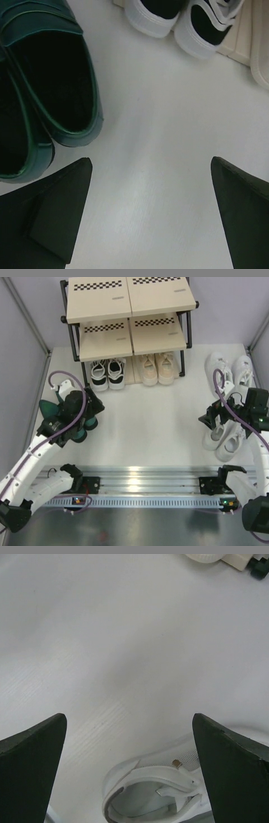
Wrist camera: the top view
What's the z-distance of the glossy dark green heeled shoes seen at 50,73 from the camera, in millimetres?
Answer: 290 millimetres.
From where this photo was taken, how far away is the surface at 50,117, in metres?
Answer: 0.227 metres.
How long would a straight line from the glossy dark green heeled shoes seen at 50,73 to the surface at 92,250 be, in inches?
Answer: 10.3 inches.
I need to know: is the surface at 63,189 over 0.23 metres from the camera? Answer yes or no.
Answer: No.
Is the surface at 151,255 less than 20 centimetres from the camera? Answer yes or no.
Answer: No.
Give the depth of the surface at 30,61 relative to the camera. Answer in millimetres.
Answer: 264 millimetres.
